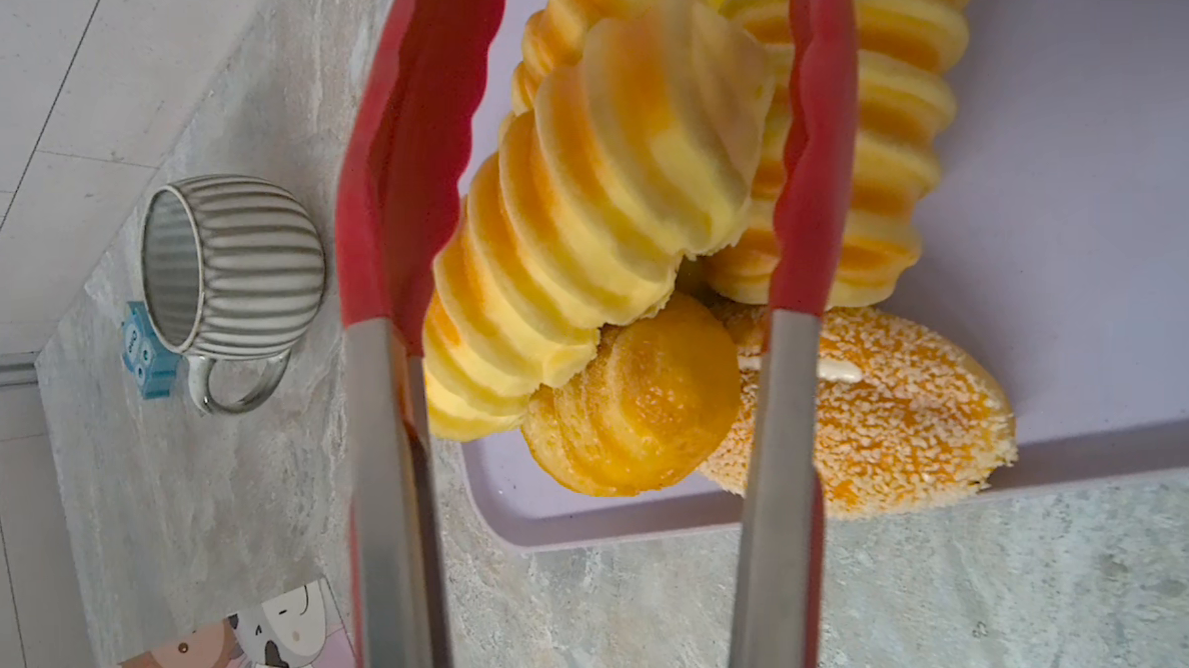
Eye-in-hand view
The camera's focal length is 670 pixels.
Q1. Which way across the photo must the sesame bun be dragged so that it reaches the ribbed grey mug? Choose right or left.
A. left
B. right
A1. A.

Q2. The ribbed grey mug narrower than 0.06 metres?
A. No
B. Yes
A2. A.

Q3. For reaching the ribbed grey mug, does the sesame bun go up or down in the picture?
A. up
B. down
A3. A.

